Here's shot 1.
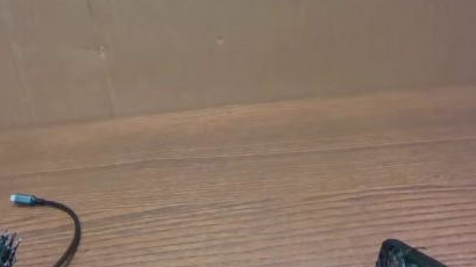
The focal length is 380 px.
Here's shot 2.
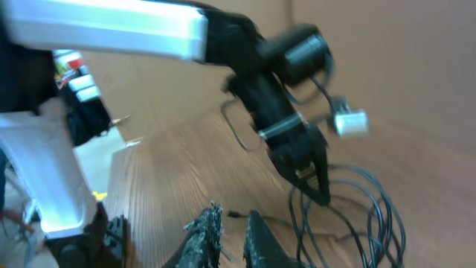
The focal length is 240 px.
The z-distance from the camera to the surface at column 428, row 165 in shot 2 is 20.0 inches.
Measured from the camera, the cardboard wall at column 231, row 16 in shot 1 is 22.5 inches away.
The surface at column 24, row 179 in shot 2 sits 12.1 inches from the camera.
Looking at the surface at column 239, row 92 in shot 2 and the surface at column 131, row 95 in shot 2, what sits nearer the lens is the surface at column 239, row 92 in shot 2.
